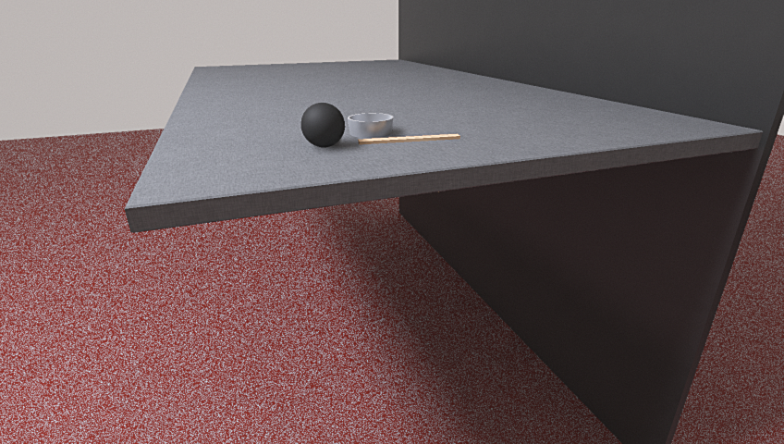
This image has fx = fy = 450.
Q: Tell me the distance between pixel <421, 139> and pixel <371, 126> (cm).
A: 8.1
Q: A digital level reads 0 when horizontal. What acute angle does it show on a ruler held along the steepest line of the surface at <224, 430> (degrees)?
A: 0
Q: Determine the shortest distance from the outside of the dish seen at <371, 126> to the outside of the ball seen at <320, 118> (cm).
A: 3.9
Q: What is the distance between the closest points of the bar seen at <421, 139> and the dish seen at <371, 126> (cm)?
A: 2.1
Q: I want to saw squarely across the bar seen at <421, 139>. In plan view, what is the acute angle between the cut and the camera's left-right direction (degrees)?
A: 79
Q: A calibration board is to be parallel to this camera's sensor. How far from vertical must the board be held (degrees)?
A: 24
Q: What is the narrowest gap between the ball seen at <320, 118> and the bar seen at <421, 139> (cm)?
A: 2.7
